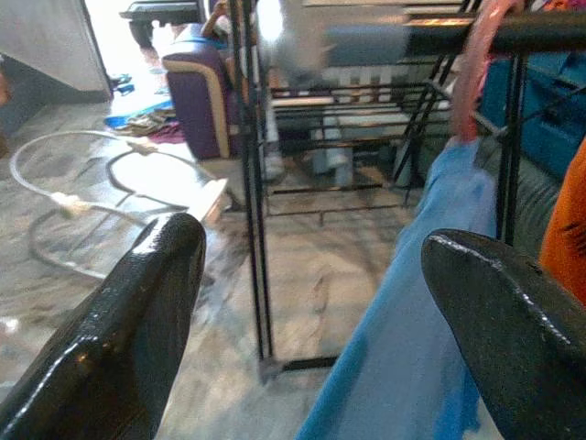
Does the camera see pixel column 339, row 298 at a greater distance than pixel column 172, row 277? yes
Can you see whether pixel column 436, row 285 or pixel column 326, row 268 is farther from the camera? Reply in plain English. Pixel column 326, row 268 is deeper.
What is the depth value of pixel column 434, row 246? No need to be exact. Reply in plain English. Somewhere near 10 cm.
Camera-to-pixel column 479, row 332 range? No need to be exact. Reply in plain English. 8 cm from the camera.
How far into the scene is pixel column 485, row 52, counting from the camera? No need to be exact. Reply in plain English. That's 17 cm.
